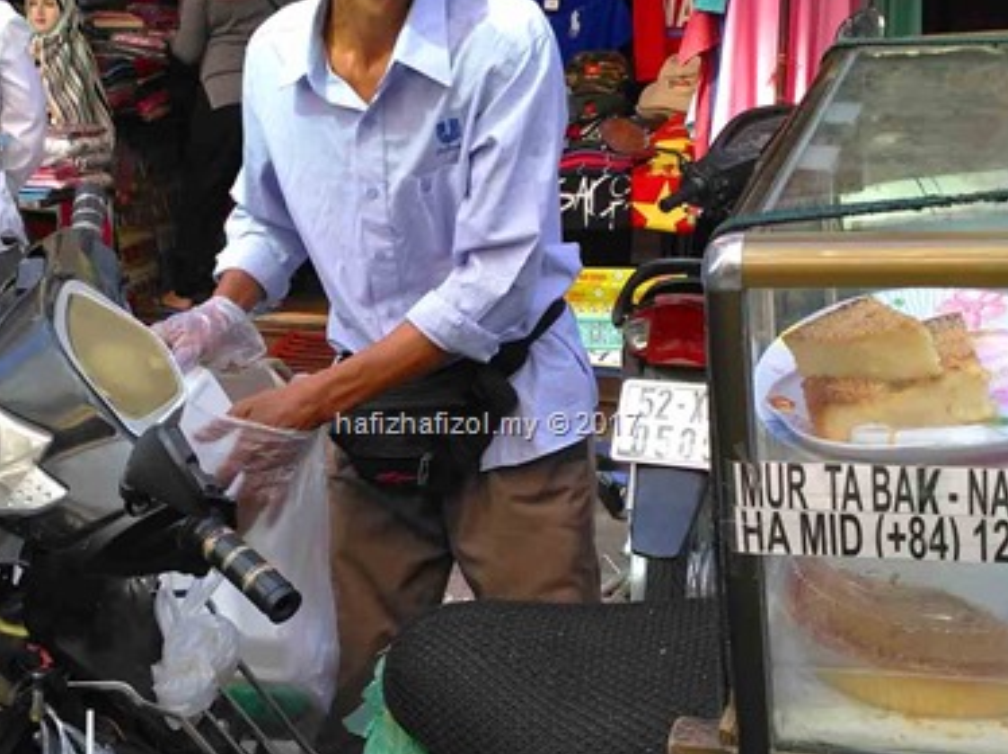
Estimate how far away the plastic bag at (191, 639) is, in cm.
242.4
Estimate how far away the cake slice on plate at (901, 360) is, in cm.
158.4
